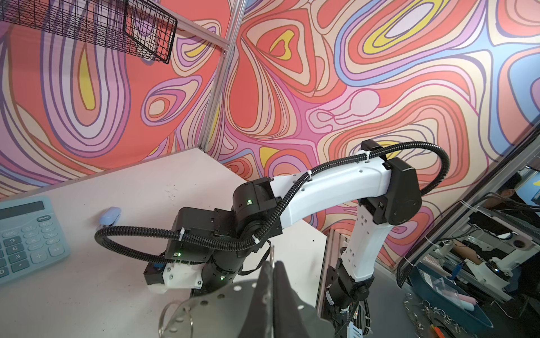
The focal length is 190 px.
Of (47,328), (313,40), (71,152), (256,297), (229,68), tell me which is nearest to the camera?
(256,297)

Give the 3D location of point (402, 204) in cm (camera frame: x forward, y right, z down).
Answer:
(32.5, 22.5, 6.1)

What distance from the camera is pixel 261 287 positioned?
76mm

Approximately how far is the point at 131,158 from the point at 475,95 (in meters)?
1.116

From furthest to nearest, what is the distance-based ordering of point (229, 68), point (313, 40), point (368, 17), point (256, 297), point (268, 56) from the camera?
point (229, 68), point (268, 56), point (313, 40), point (368, 17), point (256, 297)

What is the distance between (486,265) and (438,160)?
2.808ft

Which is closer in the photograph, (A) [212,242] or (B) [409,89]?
(A) [212,242]

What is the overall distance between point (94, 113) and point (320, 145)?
723 mm

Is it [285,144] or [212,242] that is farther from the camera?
[285,144]

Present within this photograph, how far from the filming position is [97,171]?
0.582 meters

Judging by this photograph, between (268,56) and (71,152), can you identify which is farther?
(268,56)

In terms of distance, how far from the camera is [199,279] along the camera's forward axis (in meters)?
0.332

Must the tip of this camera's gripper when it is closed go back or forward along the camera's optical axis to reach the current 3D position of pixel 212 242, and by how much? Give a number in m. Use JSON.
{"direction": "forward", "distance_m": 0.169}

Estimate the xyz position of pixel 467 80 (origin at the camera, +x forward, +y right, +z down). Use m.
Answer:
(0.552, 0.576, -0.234)

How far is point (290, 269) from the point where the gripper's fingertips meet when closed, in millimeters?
536

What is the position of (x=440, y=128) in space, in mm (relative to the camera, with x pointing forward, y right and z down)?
(606, 543, -114)

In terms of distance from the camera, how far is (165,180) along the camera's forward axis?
0.660 metres

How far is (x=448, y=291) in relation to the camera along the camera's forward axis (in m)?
0.736

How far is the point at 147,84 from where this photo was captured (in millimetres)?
601

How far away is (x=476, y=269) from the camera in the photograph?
99.9 cm

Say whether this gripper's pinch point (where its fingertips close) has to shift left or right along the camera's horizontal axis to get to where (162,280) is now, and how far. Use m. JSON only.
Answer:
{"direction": "left", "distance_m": 0.181}

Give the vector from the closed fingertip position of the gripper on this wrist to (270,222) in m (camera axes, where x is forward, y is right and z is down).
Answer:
(0.166, -0.001, 0.022)

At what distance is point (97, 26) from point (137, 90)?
18.6 cm

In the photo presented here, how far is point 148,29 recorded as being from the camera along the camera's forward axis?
510mm

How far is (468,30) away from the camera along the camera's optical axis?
52.5cm

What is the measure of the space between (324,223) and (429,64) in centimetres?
64.3

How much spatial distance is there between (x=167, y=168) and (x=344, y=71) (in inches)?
28.54
